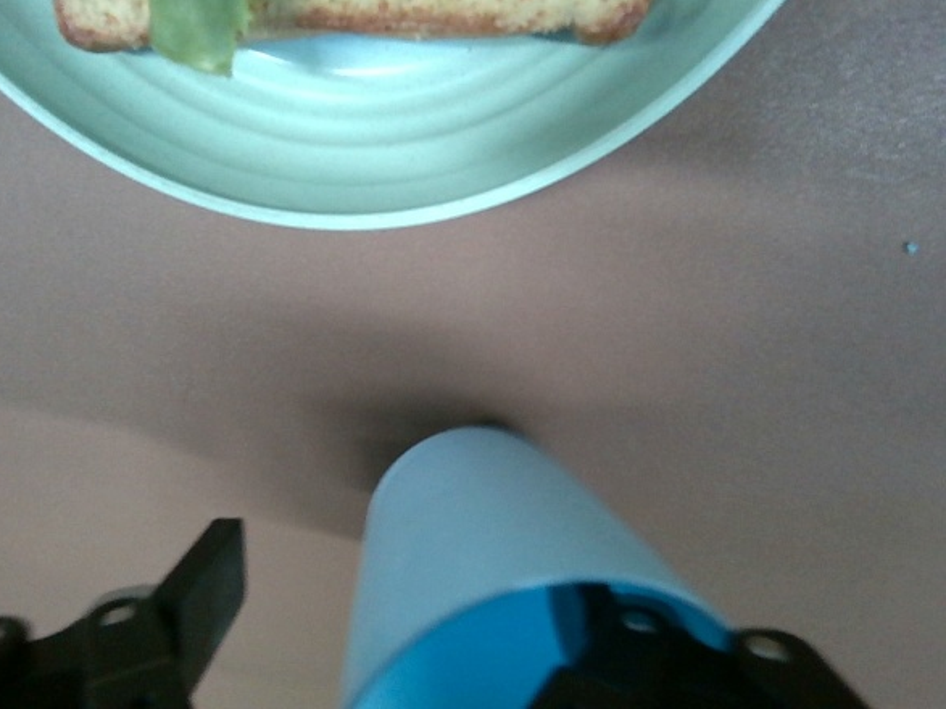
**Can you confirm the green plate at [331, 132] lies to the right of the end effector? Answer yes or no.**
no

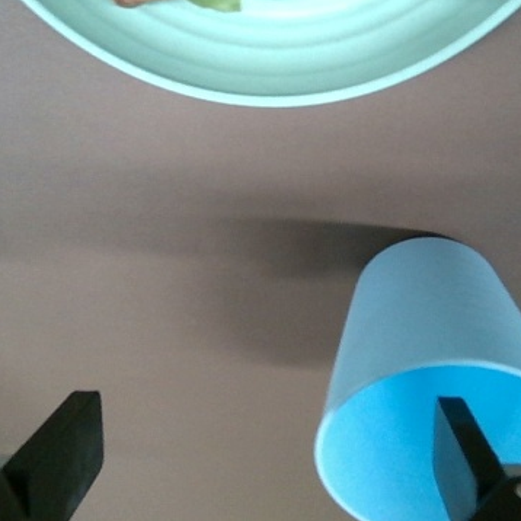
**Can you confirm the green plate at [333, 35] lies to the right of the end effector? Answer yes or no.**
yes

